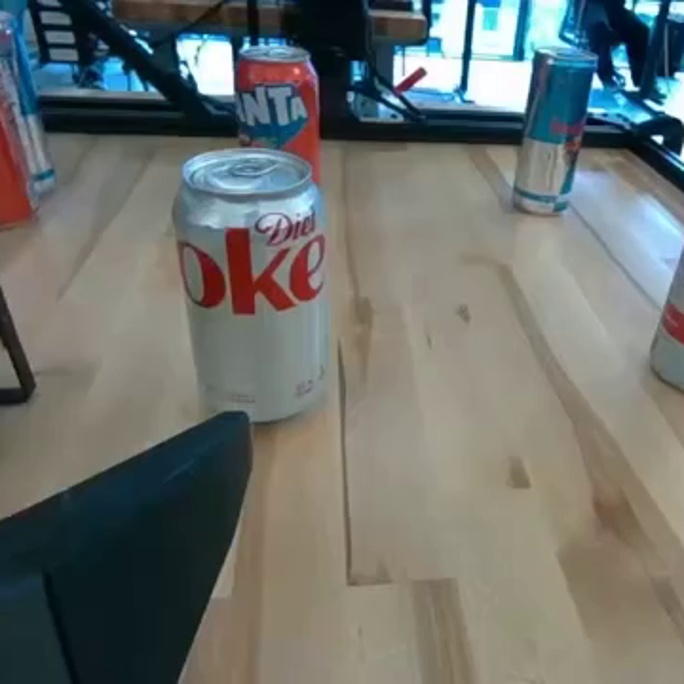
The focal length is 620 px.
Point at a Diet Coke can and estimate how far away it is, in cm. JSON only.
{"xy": [249, 211], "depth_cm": 25.2}
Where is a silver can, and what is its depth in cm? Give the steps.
Location: (561, 76)
Edges: (536, 211), (566, 49)
Apparent span = √((566 - 536)² + (211 - 49)²) = 165 px
Physical span ≈ 13.7 cm
Distance from the camera = focal length × physical span / apparent span = 620 × 13.7 / 165 = 51.5 cm
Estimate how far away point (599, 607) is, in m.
0.247
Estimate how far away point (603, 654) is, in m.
0.231
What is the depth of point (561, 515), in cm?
28.4
